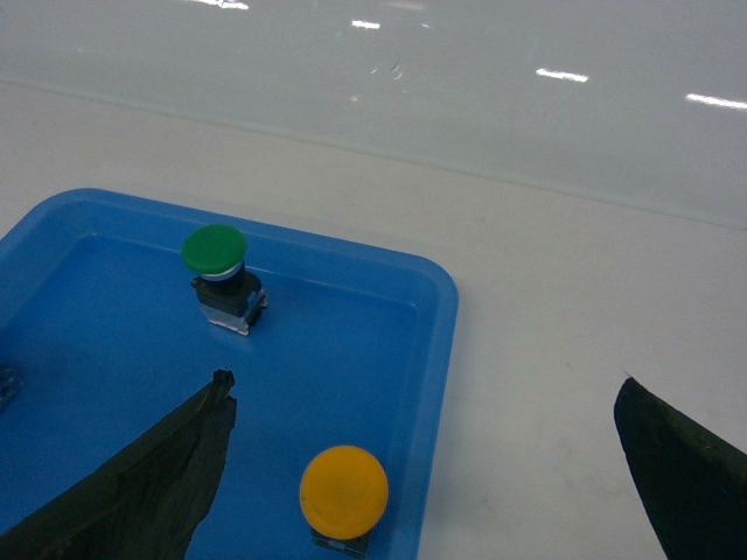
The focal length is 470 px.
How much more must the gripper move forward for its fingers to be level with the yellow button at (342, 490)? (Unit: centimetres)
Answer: 5.6 centimetres
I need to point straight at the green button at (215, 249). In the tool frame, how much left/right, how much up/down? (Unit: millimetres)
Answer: 110 millimetres left; 45 millimetres down
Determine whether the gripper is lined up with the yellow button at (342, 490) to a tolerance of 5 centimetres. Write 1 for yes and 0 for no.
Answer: 0
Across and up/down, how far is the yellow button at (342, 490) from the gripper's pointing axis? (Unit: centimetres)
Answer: 2.7 centimetres left; 10.4 centimetres down
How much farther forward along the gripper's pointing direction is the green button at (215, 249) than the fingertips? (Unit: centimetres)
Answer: 17.4 centimetres
